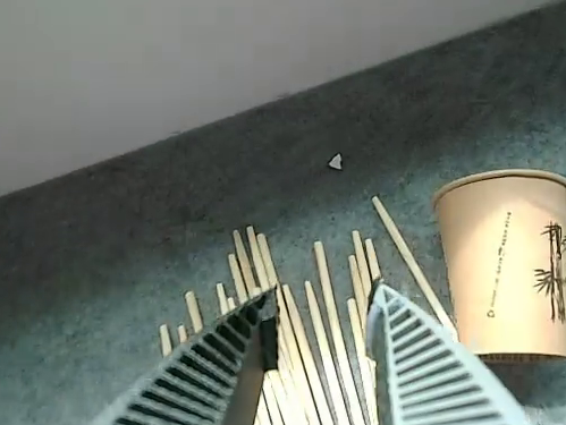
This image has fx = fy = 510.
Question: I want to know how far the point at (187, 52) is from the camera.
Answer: 35.0 centimeters

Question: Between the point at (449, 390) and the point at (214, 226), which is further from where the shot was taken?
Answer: the point at (214, 226)

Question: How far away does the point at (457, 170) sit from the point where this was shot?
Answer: 34.3 centimeters

